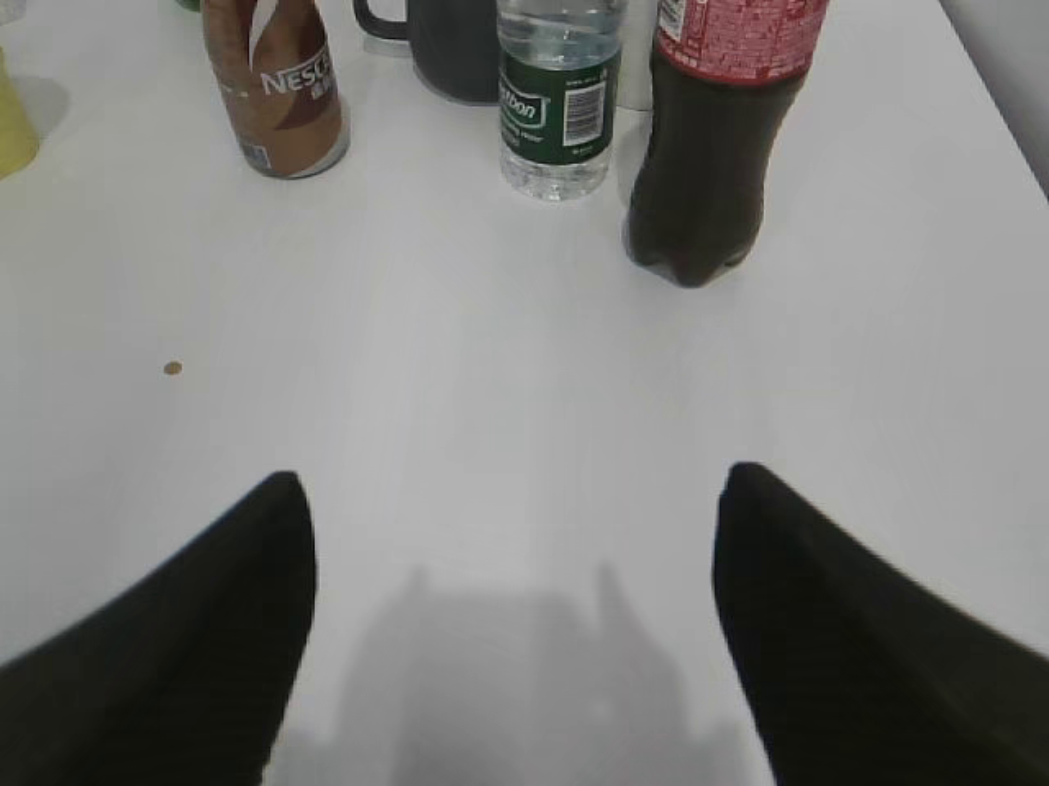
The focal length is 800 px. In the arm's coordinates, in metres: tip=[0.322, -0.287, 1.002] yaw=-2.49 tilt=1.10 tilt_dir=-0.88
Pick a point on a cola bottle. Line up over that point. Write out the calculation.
Cola bottle: at (722, 131)
Going straight down, the gripper lands at: (545, 769)
Gap right in the image ≈ 0.074 m
Gap up in the image ≈ 0.196 m
Image right, in the arm's axes = (cos(yaw), sin(yaw)) = (cos(-2.49), sin(-2.49)) = (-0.795, -0.606)
Image up, in the arm's axes = (-sin(yaw), cos(yaw)) = (0.606, -0.795)
Move = gap right × image right + gap up × image up = 0.074 × (-0.795, -0.606) + 0.196 × (0.606, -0.795) = (0.060, -0.201) m
Goal = tip + move = (0.322, -0.287) + (0.060, -0.201) = (0.382, -0.488) m
Length of the move = √(0.060² + (-0.201)²) = 0.210 m
Lined up to begin with (within 0.02 m)? 0.210 ≥ 0.02, so no
